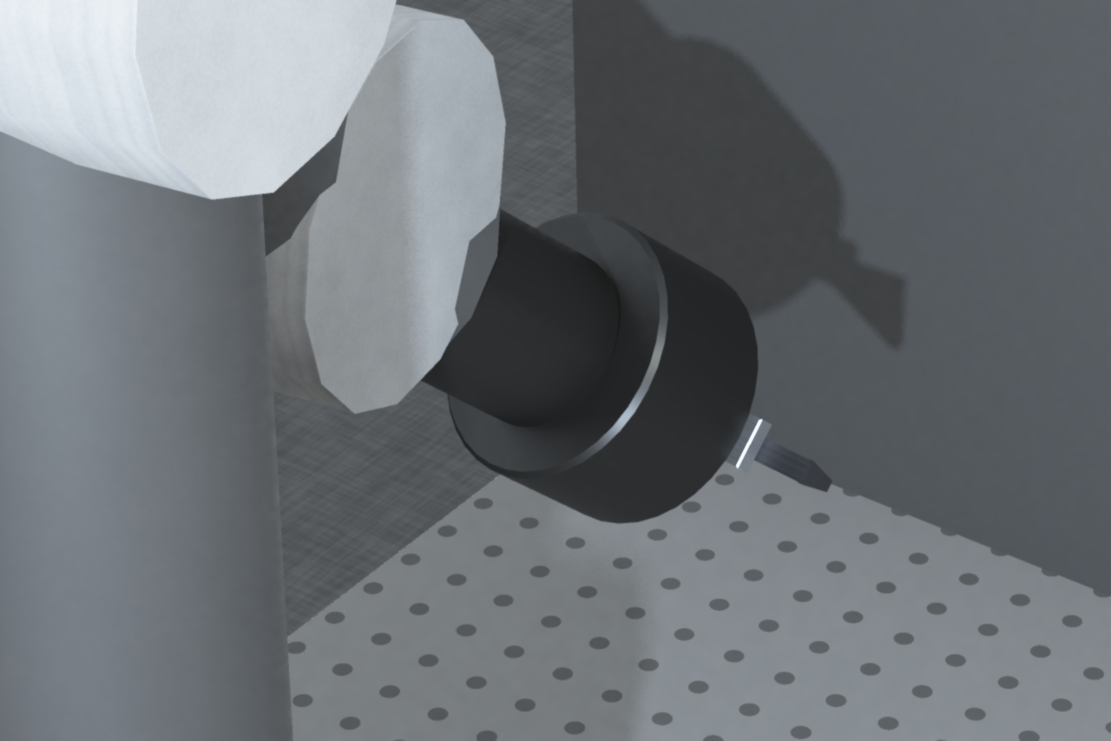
The camera's distance to the surface at [456, 233] comes out to 105 centimetres.
The z-distance from the camera to the surface at [256, 104] is 75 centimetres.
Looking through the camera, the surface at [226, 283] is about 80 centimetres away.
From where the picture was taken, the surface at [610, 527] is about 141 centimetres away.
